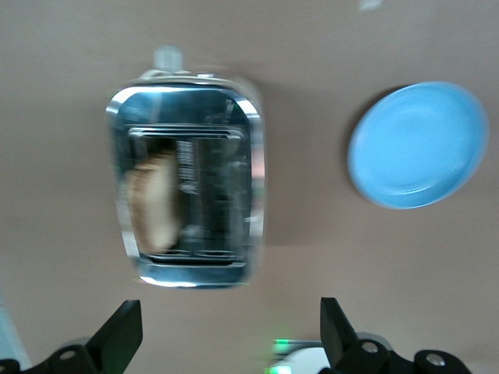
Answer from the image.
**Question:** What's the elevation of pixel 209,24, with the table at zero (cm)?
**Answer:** approximately 0.0 centimetres

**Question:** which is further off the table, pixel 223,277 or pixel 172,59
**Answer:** pixel 223,277

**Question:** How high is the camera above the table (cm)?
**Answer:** approximately 47.5 centimetres

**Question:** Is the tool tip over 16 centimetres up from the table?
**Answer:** yep

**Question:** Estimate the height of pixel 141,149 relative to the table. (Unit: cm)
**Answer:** approximately 17.9 centimetres

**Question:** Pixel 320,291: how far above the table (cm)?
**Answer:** approximately 0.0 centimetres

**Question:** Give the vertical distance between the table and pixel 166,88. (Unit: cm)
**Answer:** approximately 18.2 centimetres

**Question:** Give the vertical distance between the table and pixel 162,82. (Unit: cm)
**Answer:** approximately 17.8 centimetres

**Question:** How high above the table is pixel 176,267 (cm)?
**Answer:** approximately 18.0 centimetres

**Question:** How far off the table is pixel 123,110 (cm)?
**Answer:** approximately 18.3 centimetres

